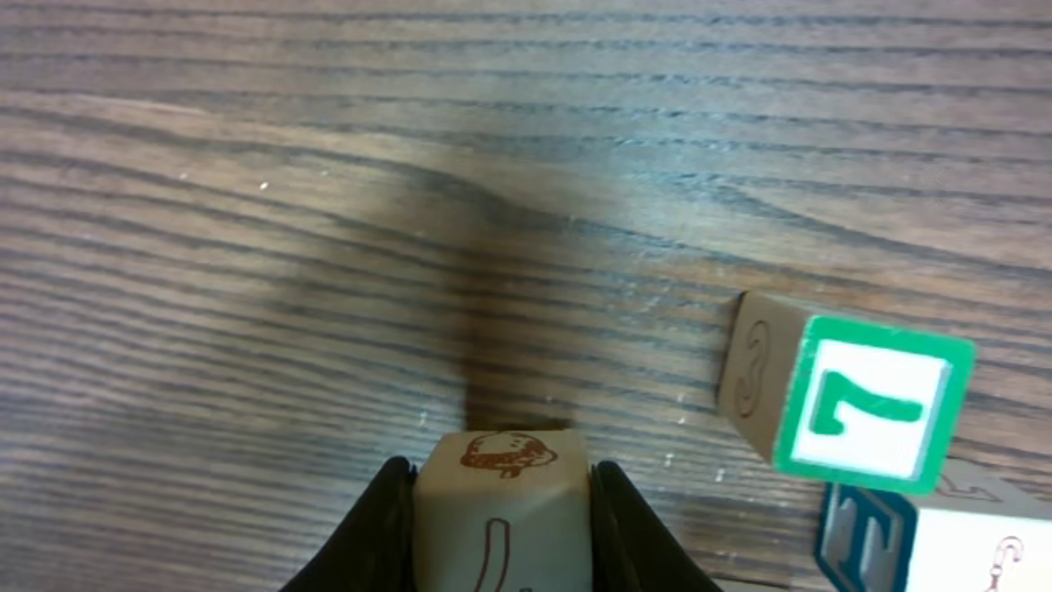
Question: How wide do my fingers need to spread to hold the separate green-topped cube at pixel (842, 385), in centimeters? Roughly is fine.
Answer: It measures about 3 cm.

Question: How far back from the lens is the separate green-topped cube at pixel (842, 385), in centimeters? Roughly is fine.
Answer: I'd say 9 cm.

